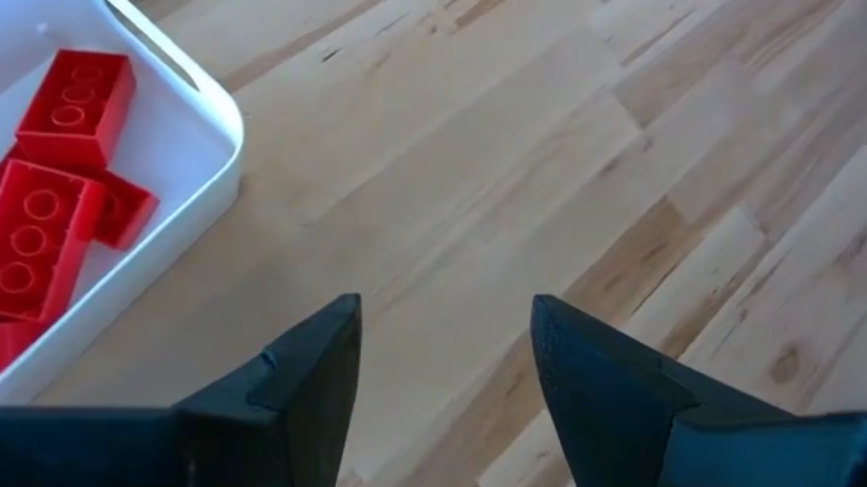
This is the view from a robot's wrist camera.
Prompt: depth of the red block at pixel 50,201
(Unit: centimetres) Return JSON.
Response: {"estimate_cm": 20.7}

Prompt: What planar move lines the claw up with the white tray at pixel 18,15, no forward motion (centimetres)? Return JSON. Count right and up as positive.
Response: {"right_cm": -19.8, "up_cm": 7.9}

Prompt: Teleop check — nudging the hand 8.9 cm forward, would it still be short of the white tray at pixel 18,15? Return JSON.
Response: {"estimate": true}

Prompt: What's the lateral misalignment of the red block at pixel 50,201 relative to the jaws (centimetres)? Return JSON. Positive means right.
Response: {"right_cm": -17.0}

